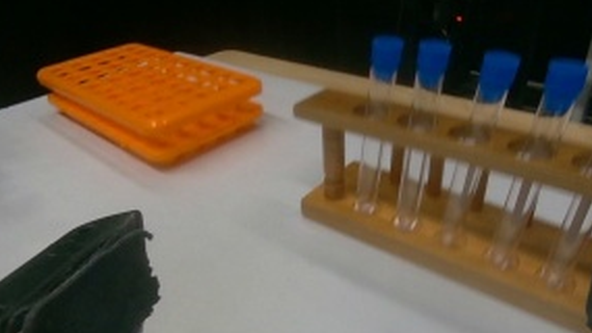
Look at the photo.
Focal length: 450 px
Query: To increase the gap between the blue screw cap at pixel 568,71 and the blue-capped tube at pixel 433,57 by moving only the blue screw cap at pixel 568,71, do I sweep it left or right in the image?
a. left
b. right
Result: b
Query: Sweeping across the picture rightward, which of the blue-capped tube at pixel 433,57 or the blue screw cap at pixel 568,71 gets touched first?
a. the blue screw cap
b. the blue-capped tube
Result: b
